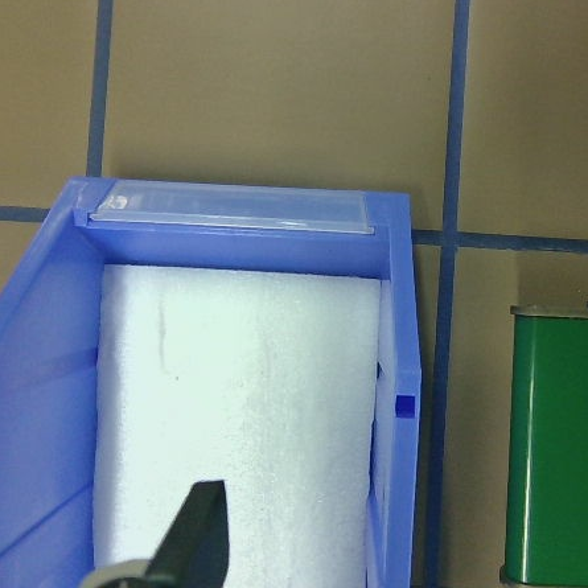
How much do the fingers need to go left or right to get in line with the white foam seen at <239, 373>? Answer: left: 8.9 centimeters
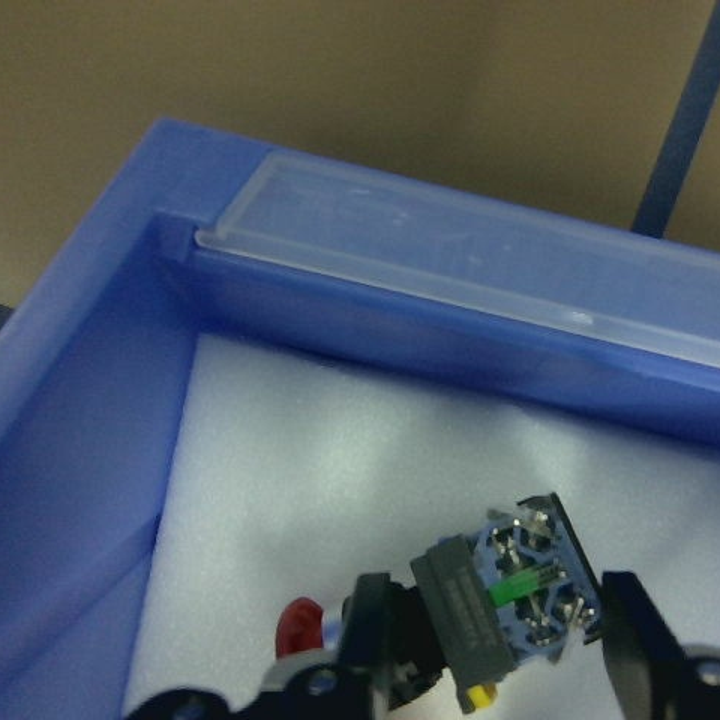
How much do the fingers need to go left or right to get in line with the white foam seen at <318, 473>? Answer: left: 4.6 centimeters
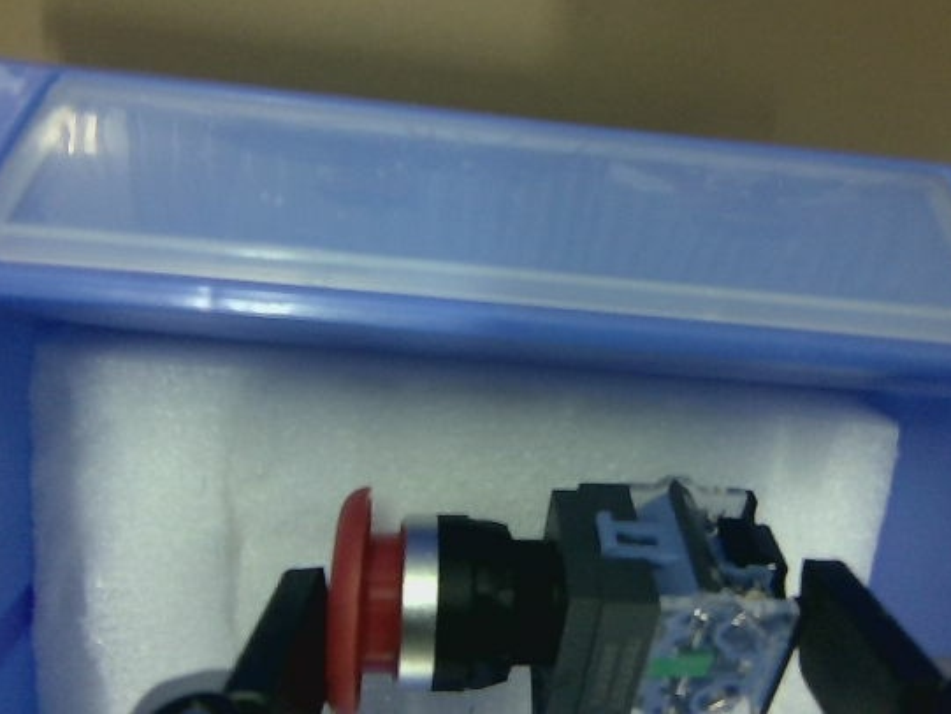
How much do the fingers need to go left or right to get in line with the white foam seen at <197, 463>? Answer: left: 7.4 centimeters
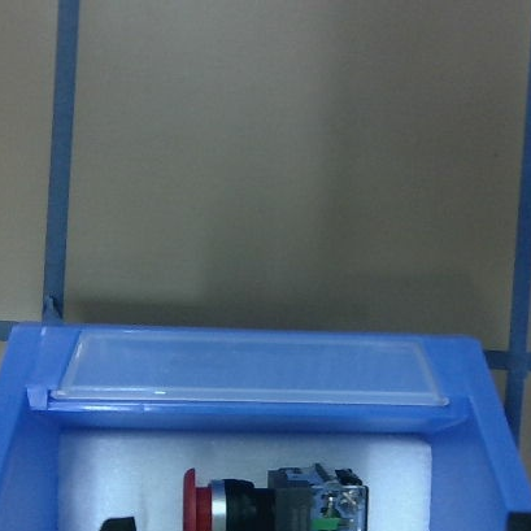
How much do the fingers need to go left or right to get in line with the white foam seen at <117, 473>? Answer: left: 8.1 centimeters
